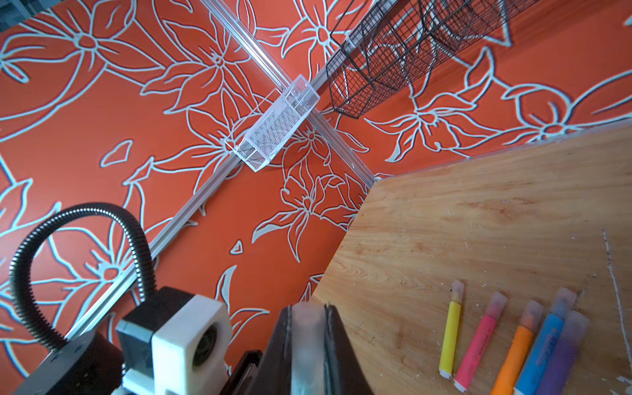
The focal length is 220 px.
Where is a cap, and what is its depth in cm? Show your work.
Position in the image: (530, 320)
Endpoints: (526, 328), (537, 302)
Apparent size = √((537 - 526)² + (328 - 302)²) = 28 px
Real size ≈ 3.4 cm
Distance = focal length · real size / apparent size = 220 · 3.4 / 28 = 26.7 cm
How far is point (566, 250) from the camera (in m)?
0.302
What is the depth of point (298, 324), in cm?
7.9
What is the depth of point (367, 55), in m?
0.524
